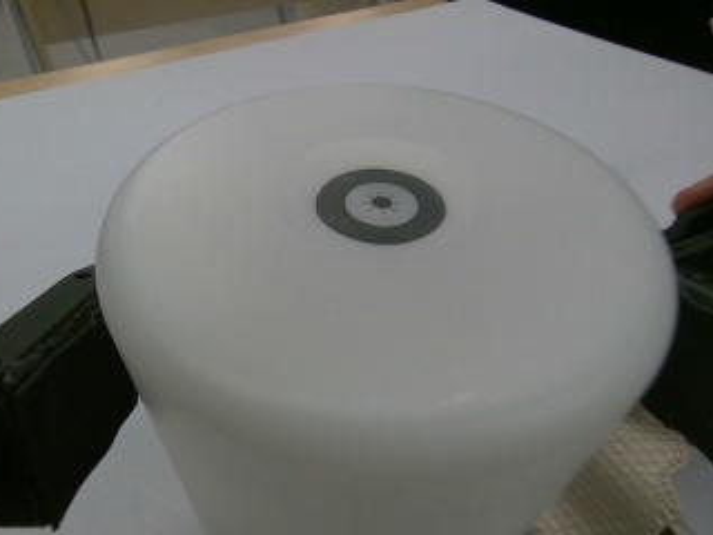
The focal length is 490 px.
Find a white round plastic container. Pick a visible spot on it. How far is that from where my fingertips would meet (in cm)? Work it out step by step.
Where the fingertips would meet: at (375, 276), depth ≈ 11.2 cm
White round plastic container: at (386, 270), depth ≈ 5.8 cm
Forward = object depth - fingertip depth = 5.8 - 11.2 = -5.4 cm
Right of the fingertips ≈ -0.3 cm
Down from the fingertips ≈ -0.2 cm
Distance = √(forward² + right² + down²) = √((-5.4)² + (-0.3)² + (-0.2)²) = 5.4 cm
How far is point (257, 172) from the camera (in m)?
0.071
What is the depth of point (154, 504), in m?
0.157
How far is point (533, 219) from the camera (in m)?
0.064
